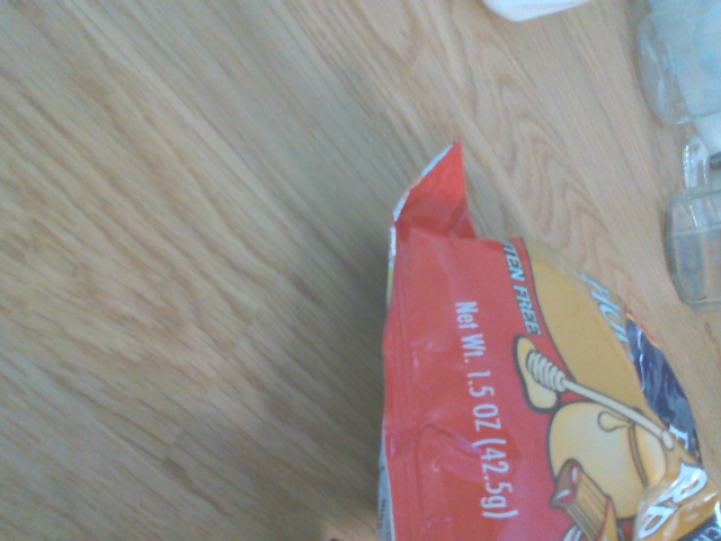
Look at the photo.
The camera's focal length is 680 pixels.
Between the spot at pixel <312, 325> and the spot at pixel <564, 132>, the object deeper in the scene is the spot at pixel <564, 132>.
How much farther the spot at pixel <323, 196> is than the spot at pixel <24, 515> from the camera: 6.0 centimetres.
From the viewpoint of this photo, the spot at pixel <594, 357> is 15.0 centimetres away.
Of the spot at pixel <344, 373> and the spot at pixel <206, 355>, the one with the larger depth is the spot at pixel <344, 373>.
